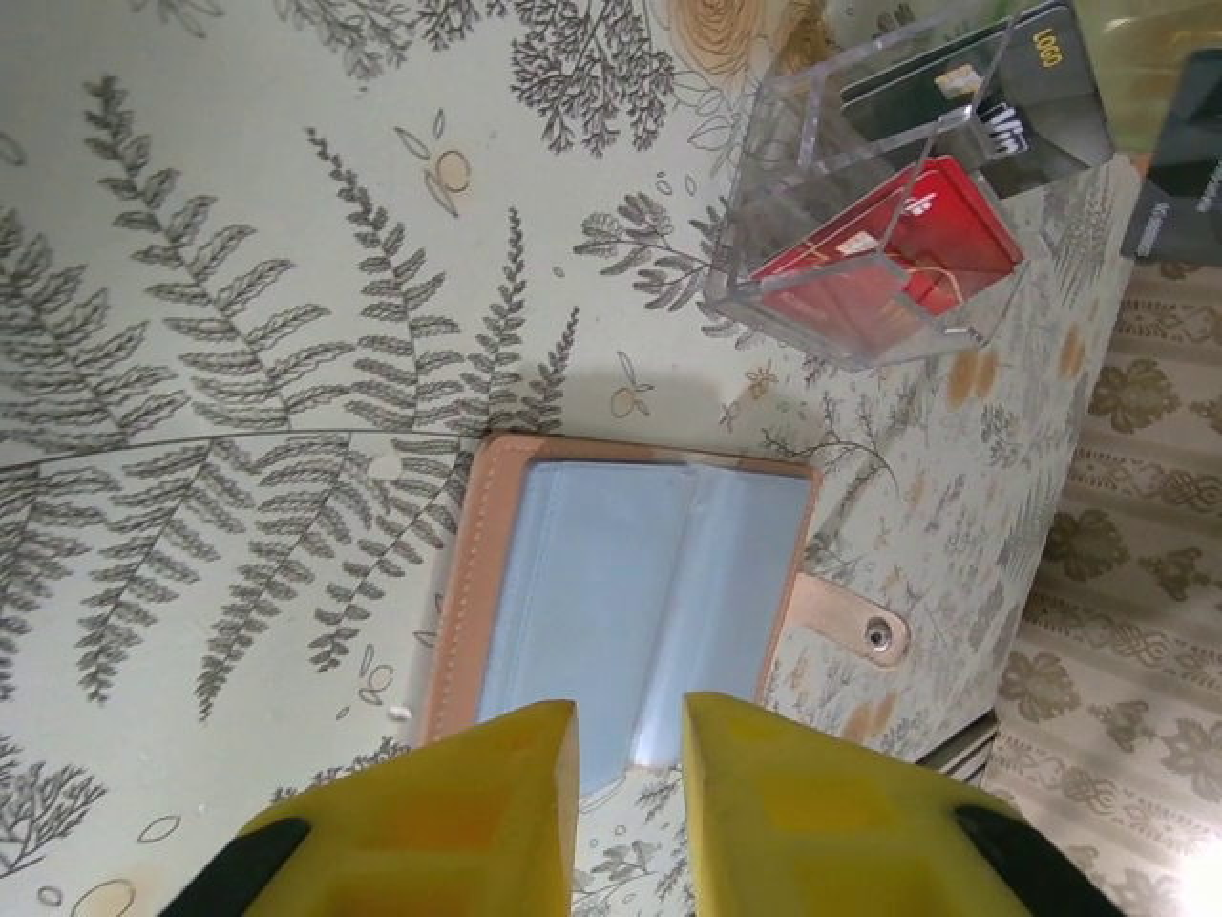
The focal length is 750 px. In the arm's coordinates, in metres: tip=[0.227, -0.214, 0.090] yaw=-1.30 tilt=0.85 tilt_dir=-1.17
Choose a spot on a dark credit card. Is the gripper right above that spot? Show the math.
Dark credit card: at (1177, 218)
Where the gripper would land: (329, 550)
Gap right in the image ≈ 0.187 m
Gap up in the image ≈ 0.054 m
Image right, in the arm's axes = (cos(yaw), sin(yaw)) = (cos(-1.30), sin(-1.30)) = (0.267, -0.964)
Image up, in the arm's axes = (-sin(yaw), cos(yaw)) = (0.964, 0.267)
Move = gap right · image right + gap up · image up = 0.187 · (0.267, -0.964) + 0.054 · (0.964, 0.267) = (0.102, -0.166) m
Target = tip + move = (0.227, -0.214) + (0.102, -0.166) = (0.329, -0.380) m
Length of the move = √(0.102² + (-0.166)²) = 0.195 m
Lined up (within 0.02 m)? 0.195 ≥ 0.02, so no
